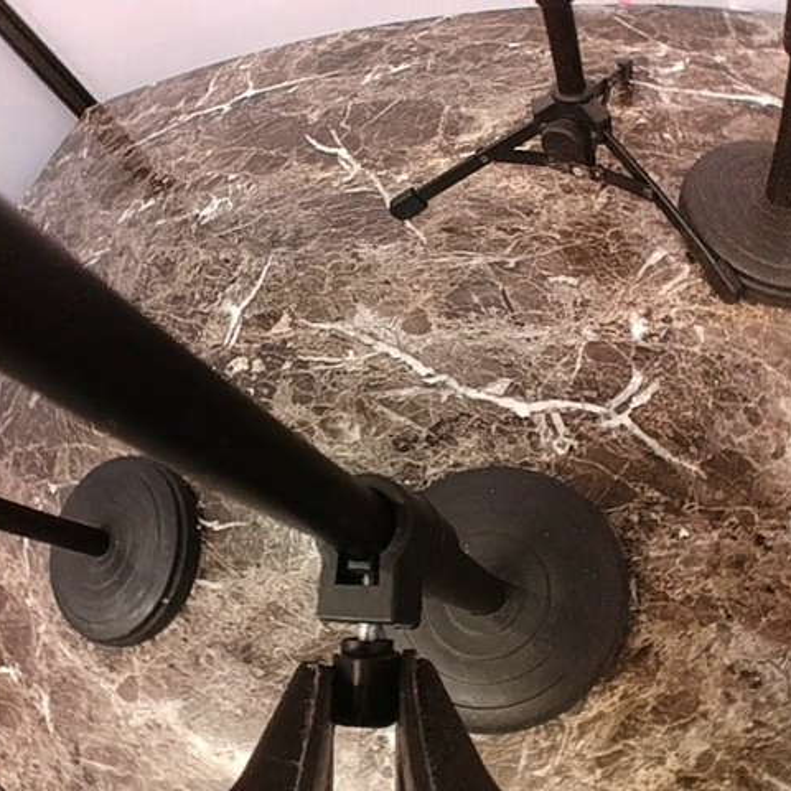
> What distance along the pointing axis separates the jaws from the tripod seen at (569, 122)? A rough figure will do.
Still 22 cm.
> How much do the fingers need to go left or right to get in line with the tripod seen at (569, 122)? A rough figure will do.
Best guess: 10 cm right.
> How far do you have to raise or lower the gripper, in its own frame, to point straight at the tripod seen at (569, 122)? A rough figure will do.
Moving 10 cm up aligns it.
